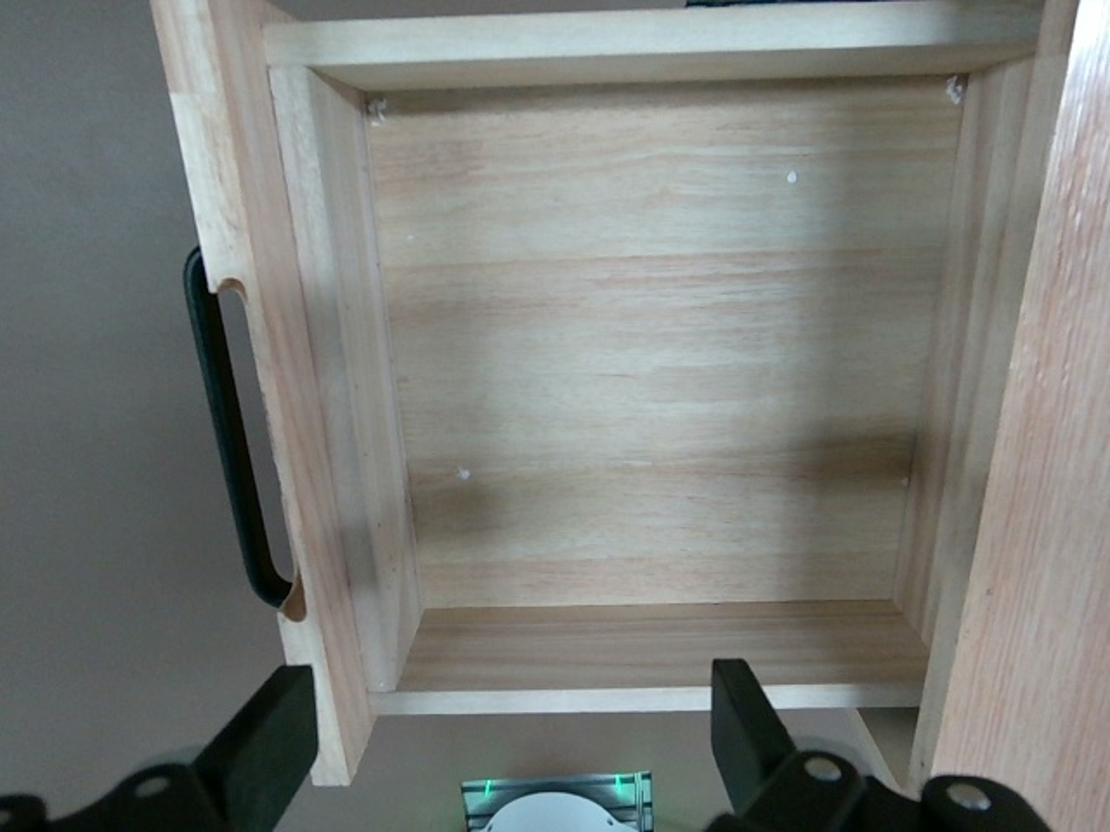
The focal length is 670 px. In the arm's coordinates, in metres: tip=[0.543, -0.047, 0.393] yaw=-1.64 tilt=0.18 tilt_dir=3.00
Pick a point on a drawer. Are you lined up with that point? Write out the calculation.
Drawer: pixel (658, 347)
Going straight down, the gripper lands at: (538, 406)
Offset right in the picture ≈ 0.058 m
Offset up in the picture ≈ 0.029 m
Picture right, in the arm's axes = (cos(yaw), sin(yaw)) = (cos(-1.64), sin(-1.64)) = (-0.069, -0.998)
Picture up, in the arm's axes = (-sin(yaw), cos(yaw)) = (0.998, -0.069)
Move = offset right × picture right + offset up × picture up = 0.058 × (-0.069, -0.998) + 0.029 × (0.998, -0.069) = (0.025, -0.060) m
Goal = tip + move = (0.543, -0.047) + (0.025, -0.060) = (0.568, -0.107) m
Length of the move = √(0.025² + (-0.060)²) = 0.065 m
Lined up (within 0.02 m)? 0.065 ≥ 0.02, so no
